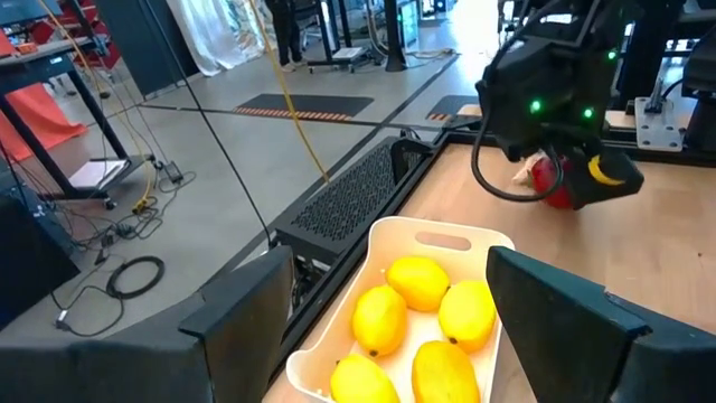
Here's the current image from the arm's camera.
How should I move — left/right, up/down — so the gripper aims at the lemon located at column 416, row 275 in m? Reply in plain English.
Correction is 0.044 m right and 0.131 m down.
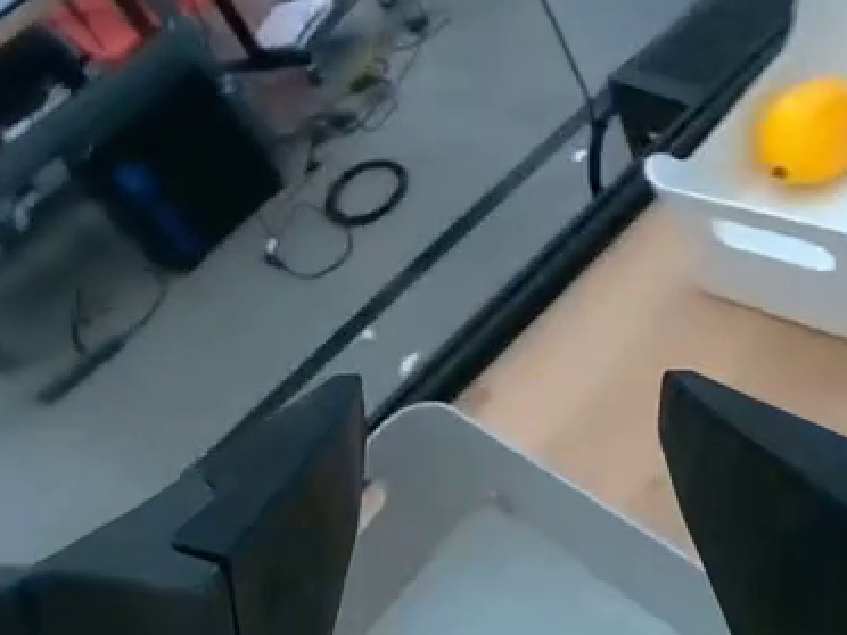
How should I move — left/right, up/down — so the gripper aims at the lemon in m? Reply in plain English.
Correction is 0.183 m right and 0.000 m up.
